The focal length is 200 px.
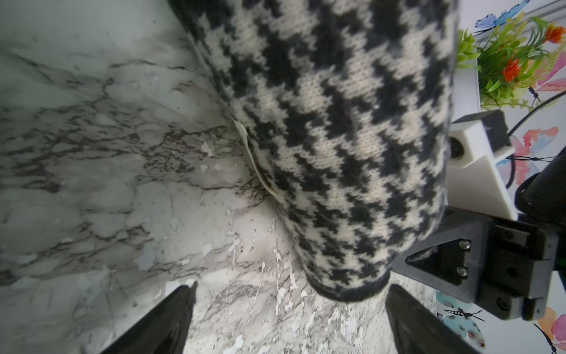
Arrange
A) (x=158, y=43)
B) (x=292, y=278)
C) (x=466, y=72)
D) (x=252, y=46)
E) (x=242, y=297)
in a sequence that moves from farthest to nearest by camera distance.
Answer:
(x=466, y=72) > (x=292, y=278) > (x=242, y=297) > (x=158, y=43) > (x=252, y=46)

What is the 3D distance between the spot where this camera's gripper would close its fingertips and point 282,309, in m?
0.088

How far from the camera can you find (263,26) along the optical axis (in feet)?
0.186

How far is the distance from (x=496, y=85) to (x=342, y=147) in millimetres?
410

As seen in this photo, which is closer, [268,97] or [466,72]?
[268,97]

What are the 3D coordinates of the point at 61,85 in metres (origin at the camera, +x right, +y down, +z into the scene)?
(-0.096, -0.038, 0.085)

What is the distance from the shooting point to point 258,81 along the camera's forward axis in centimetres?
6.6

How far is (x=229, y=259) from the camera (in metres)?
0.135

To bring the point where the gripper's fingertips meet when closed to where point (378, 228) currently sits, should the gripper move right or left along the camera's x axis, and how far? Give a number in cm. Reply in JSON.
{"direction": "right", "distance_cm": 4.3}

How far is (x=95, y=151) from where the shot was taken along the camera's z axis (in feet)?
0.300

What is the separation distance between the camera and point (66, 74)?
86 mm

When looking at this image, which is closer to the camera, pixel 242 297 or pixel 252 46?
pixel 252 46

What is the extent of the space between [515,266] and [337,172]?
16.8cm

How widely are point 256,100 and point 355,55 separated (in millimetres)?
34

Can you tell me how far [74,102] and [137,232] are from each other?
0.062m

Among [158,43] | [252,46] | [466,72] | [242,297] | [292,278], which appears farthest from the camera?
[466,72]

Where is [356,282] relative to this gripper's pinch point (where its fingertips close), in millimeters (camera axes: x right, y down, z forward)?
(42, 6, 21)

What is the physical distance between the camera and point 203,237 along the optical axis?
12.4cm

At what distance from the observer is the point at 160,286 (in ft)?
0.350

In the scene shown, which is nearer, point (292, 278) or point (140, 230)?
point (140, 230)

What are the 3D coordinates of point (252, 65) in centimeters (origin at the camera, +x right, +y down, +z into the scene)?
(-1.0, -3.4, 6.3)

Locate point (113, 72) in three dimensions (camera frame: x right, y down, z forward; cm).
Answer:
(-8.4, -4.9, 9.7)

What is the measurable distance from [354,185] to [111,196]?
0.112 metres

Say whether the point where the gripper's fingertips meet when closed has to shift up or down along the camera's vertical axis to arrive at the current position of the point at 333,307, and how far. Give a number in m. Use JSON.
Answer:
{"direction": "down", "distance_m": 0.080}

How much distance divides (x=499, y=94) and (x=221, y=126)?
44.2 centimetres

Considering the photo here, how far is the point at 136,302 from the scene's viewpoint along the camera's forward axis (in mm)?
99

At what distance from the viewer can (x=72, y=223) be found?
0.085 meters
